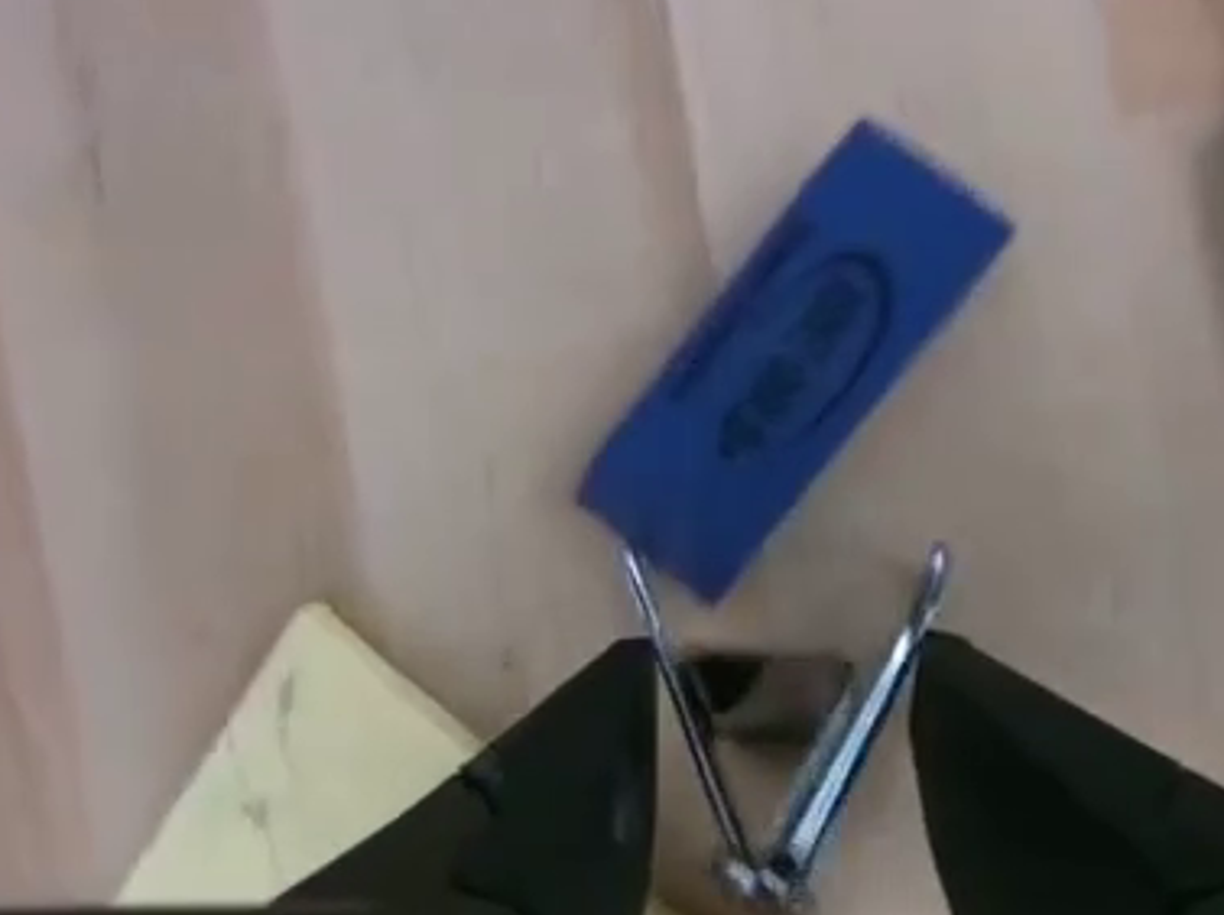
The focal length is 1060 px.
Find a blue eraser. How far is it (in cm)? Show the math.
Location: (865, 264)
Edges: (641, 550), (938, 172)
Span in the image = √((938 - 641)² + (550 - 172)²) = 481 px
Real span ≈ 4.8 cm
Depth = focal length · real span / span in the image = 1060 · 4.8 / 481 = 10.6 cm
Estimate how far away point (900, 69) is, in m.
0.115
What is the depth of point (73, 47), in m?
0.133
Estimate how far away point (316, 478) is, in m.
0.129
